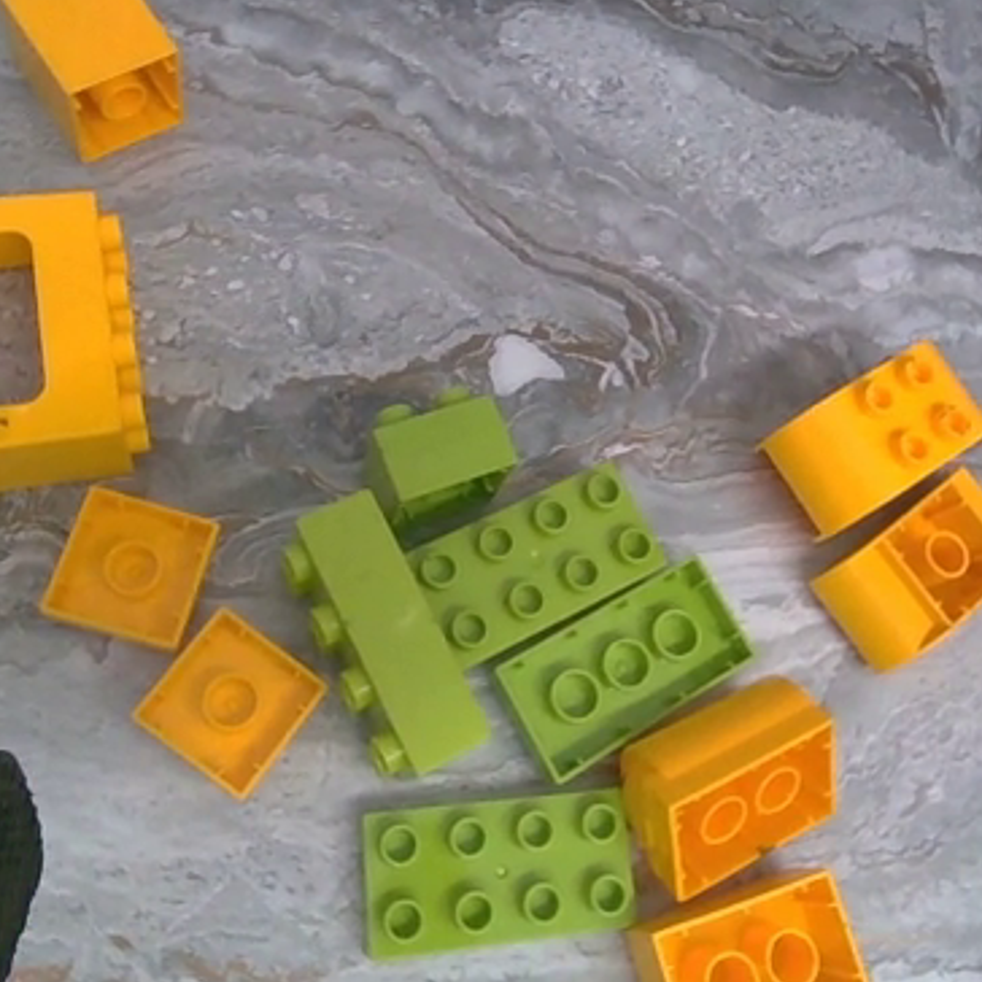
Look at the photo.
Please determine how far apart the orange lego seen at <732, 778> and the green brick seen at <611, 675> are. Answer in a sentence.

The 3D distance between the orange lego seen at <732, 778> and the green brick seen at <611, 675> comes to 4.0 centimeters.

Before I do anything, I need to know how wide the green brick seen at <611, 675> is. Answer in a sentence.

Width-wise, the green brick seen at <611, 675> comes in at 3.2 centimeters.

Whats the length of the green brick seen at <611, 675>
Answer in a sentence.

Along its longest axis, the green brick seen at <611, 675> measures 6.3 centimeters.

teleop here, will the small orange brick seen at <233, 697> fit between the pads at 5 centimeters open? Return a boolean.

true

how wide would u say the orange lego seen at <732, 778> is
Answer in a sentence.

For the orange lego seen at <732, 778>, the width is 5.3 centimeters.

